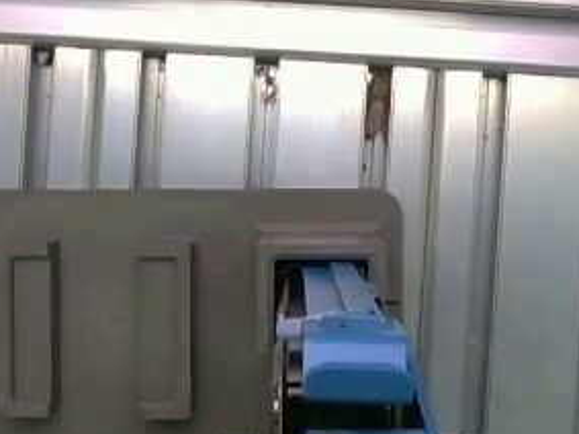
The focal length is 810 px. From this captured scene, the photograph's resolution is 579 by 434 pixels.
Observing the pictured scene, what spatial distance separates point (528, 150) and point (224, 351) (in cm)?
12.6

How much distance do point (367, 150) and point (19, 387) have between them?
144mm

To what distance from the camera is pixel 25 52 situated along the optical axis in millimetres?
286

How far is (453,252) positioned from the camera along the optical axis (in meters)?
0.286

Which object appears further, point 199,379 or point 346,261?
point 199,379

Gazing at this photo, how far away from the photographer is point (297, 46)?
0.282 m

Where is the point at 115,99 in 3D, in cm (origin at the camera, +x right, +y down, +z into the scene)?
(-6.2, -4.2, 28.6)

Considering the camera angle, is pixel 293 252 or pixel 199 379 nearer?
pixel 293 252

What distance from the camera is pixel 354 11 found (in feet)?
0.928

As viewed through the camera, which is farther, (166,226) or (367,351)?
(166,226)

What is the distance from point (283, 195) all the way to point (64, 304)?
8.3cm

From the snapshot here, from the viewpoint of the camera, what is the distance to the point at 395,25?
28.2cm

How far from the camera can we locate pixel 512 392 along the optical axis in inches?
11.34

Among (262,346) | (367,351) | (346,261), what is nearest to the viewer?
(367,351)

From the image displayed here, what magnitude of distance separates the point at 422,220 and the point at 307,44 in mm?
74

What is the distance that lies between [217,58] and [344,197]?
0.066 metres

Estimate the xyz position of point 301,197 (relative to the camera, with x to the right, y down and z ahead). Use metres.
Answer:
(0.004, -0.007, 0.280)

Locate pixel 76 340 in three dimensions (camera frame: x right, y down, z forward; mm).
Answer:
(-73, 42, 280)

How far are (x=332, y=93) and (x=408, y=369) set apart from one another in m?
0.164

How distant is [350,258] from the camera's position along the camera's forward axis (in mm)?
244

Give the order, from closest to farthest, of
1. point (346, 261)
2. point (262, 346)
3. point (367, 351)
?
point (367, 351) → point (346, 261) → point (262, 346)

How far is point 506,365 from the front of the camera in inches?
11.33

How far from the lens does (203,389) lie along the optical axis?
280 millimetres
